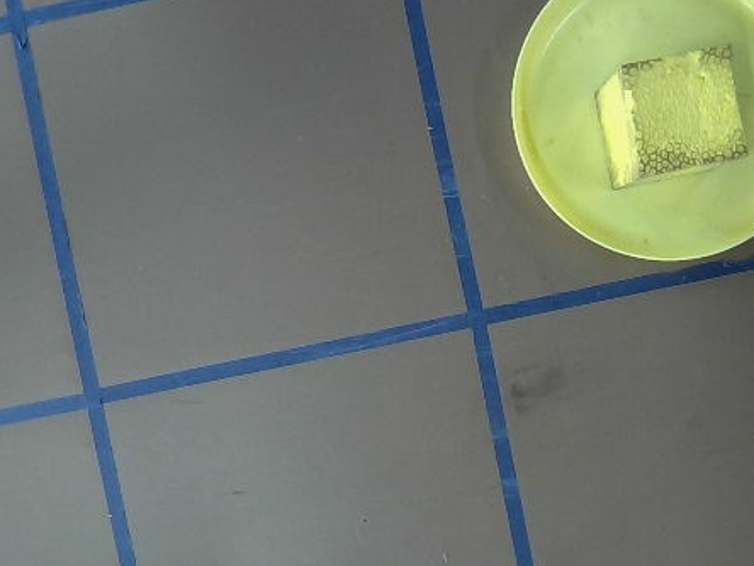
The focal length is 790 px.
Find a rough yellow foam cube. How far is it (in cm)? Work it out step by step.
Location: (669, 109)
Endpoints: (603, 129), (738, 104)
Apparent span = √((738 − 603)² + (129 − 104)²) = 137 px
Real span ≈ 7.5 cm
Depth = focal length × real span / apparent span = 790 × 7.5 / 137 = 43.2 cm
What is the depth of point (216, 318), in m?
0.485
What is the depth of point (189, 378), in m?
0.487
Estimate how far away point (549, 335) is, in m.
0.482
